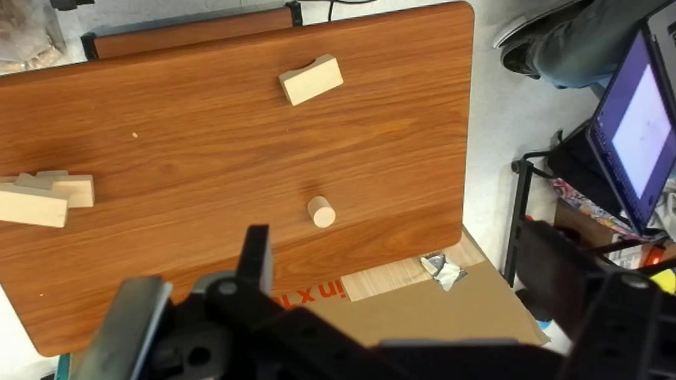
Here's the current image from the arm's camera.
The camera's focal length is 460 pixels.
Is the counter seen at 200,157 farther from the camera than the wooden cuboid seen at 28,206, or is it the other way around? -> The counter
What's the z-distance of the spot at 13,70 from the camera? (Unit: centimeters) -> 97.4 cm
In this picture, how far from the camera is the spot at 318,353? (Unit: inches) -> 3.3 in
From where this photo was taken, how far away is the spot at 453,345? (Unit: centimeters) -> 9.8 cm
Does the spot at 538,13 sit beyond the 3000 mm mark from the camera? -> No
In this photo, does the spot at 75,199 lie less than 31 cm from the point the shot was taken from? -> No
